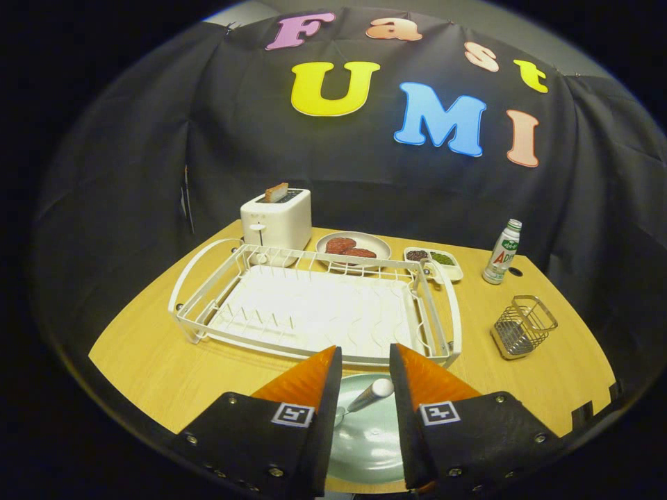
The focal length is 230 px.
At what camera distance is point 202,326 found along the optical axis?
0.28 meters

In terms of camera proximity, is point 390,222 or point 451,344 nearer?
point 451,344

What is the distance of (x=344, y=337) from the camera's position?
34.2cm

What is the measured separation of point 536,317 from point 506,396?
52.3 centimetres

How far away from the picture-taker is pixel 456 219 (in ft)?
2.58

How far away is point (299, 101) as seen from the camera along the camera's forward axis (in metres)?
0.64

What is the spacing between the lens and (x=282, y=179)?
2.548 ft

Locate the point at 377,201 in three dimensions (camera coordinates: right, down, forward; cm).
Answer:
(15.4, -20.0, 78.9)

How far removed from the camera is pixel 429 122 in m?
0.63

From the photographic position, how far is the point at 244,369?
0.28m

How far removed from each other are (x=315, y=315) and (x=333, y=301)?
52 mm

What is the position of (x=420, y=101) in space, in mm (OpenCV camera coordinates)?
(274, -615, 594)

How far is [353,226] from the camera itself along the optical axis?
839mm

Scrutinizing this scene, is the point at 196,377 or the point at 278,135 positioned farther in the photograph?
the point at 278,135

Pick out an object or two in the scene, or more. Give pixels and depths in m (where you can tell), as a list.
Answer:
- small divided condiment tray (433, 261)
- white toaster (277, 219): 0.457 m
- white dish rack (314, 309): 0.403 m
- wooden table (148, 361)
- pale green plate (363, 444)
- spoon (369, 396)

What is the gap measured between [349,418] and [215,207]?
36.33 inches

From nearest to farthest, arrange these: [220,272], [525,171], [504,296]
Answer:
[220,272] → [504,296] → [525,171]

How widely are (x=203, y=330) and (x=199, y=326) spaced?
0.036 feet
